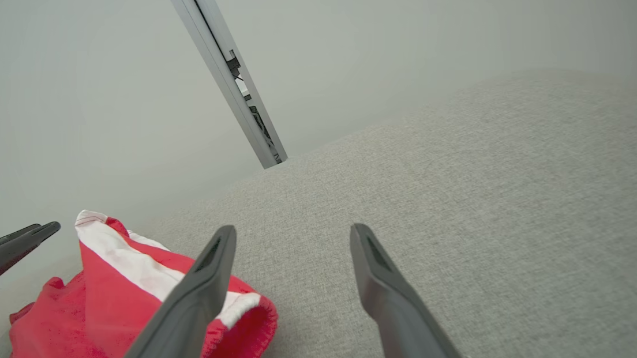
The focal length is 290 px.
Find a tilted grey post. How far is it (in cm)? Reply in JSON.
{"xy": [225, 75], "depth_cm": 56.7}
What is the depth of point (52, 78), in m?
0.551
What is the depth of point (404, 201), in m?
0.221
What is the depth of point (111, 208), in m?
0.703
